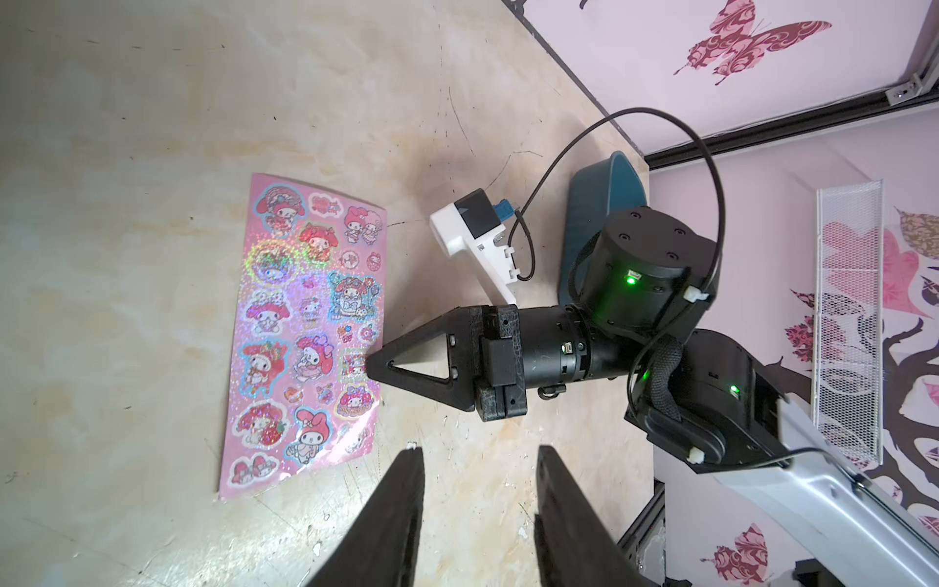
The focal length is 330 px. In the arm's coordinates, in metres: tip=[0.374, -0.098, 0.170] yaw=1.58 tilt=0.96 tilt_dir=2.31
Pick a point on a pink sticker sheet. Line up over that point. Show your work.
Pink sticker sheet: pixel (304, 398)
Going straight down, the gripper lands at: (292, 391)
Offset right in the image ≈ 0.008 m
Offset up in the image ≈ -0.005 m
Image right, in the arm's axes = (cos(yaw), sin(yaw)) = (cos(1.58), sin(1.58)) = (-0.009, 1.000)
Image up, in the arm's axes = (-sin(yaw), cos(yaw)) = (-1.000, -0.009)
Move = offset right × image right + offset up × image up = 0.008 × (-0.009, 1.000) + (-0.005) × (-1.000, -0.009) = (0.005, 0.008) m
New position = tip + move = (0.374, -0.098) + (0.005, 0.008) = (0.379, -0.090) m
Distance to move = √(0.005² + 0.008²) = 0.009 m
Lined up to begin with (within 0.02 m)? 0.009 < 0.02, so yes
